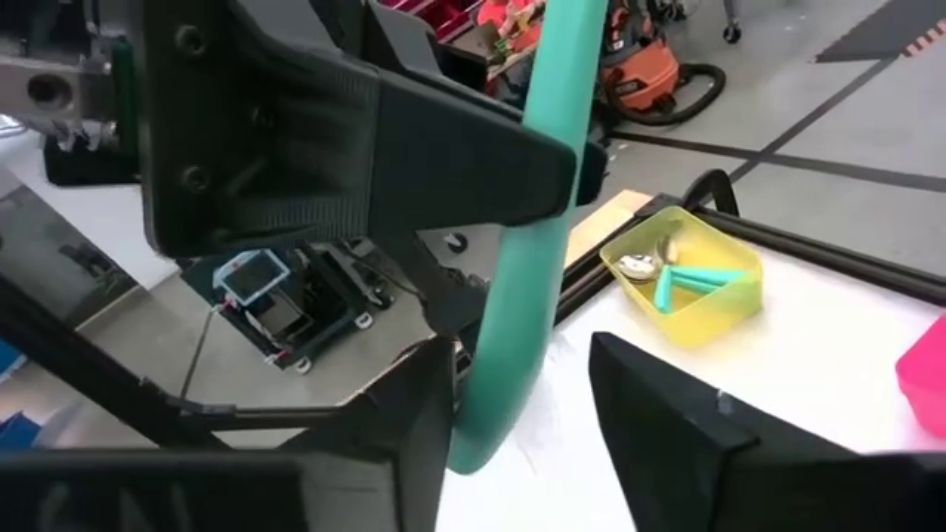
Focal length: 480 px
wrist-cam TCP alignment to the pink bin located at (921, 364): Right by 34.1 cm, then down by 14.6 cm
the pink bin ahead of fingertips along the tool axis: 22.8 cm
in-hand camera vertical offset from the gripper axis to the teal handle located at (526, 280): Up by 2.1 cm
